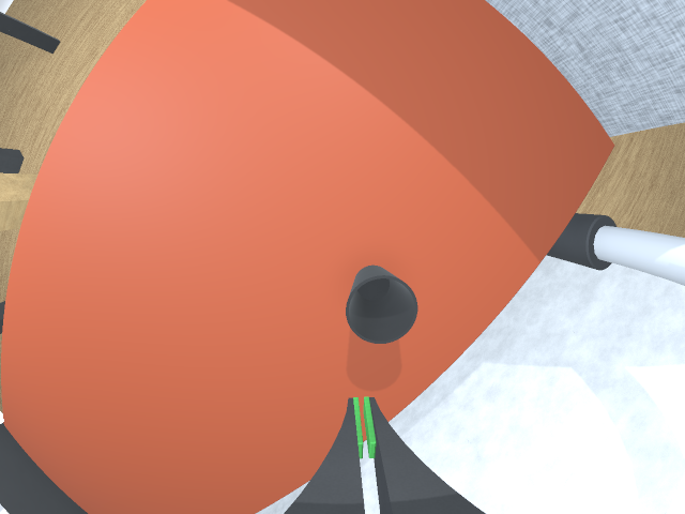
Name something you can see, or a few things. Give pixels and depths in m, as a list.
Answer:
- cup [380, 306]: 0.374 m

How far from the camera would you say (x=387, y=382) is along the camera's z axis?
16.60 inches

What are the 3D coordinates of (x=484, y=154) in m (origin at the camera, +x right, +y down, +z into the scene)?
(0.192, -0.139, 0.368)

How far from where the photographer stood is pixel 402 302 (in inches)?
13.01

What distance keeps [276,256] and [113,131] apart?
34.7cm

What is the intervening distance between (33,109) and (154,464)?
2.484 m

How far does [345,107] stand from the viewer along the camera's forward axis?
1.188 ft

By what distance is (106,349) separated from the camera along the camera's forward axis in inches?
16.75

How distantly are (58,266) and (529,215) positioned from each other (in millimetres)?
812

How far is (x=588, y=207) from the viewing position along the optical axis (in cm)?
128.2

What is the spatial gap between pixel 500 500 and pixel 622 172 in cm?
188.0

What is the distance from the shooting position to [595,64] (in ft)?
0.986

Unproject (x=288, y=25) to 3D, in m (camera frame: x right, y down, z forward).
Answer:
(-0.077, -0.328, 0.341)

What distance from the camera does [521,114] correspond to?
357 millimetres

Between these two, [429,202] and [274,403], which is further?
[274,403]

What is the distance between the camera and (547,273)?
81.5 centimetres

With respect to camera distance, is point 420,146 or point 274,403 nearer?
point 420,146
